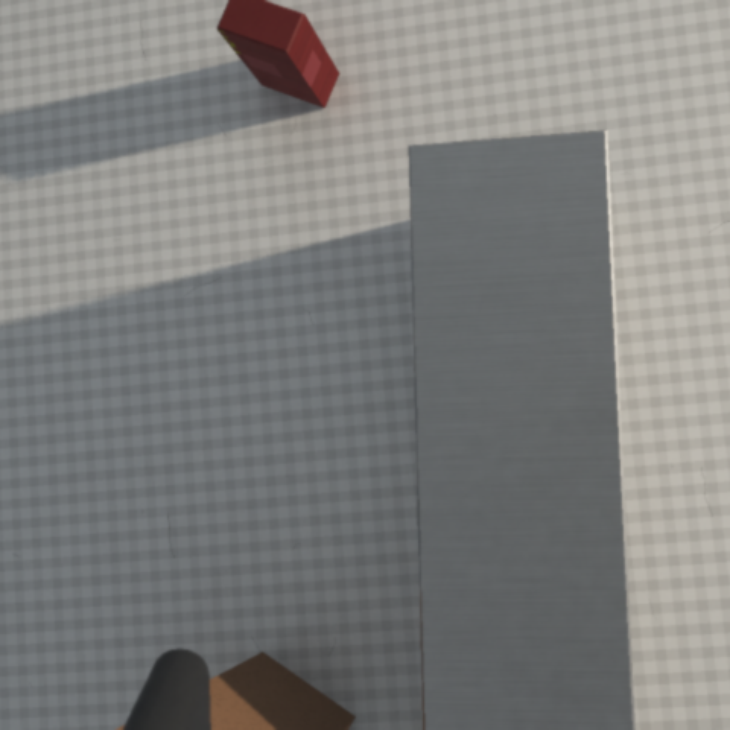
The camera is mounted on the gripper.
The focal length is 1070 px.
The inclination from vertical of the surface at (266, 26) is 90°.
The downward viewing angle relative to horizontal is 77°.
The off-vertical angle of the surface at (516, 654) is 90°.
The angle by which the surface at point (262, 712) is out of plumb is 0°.
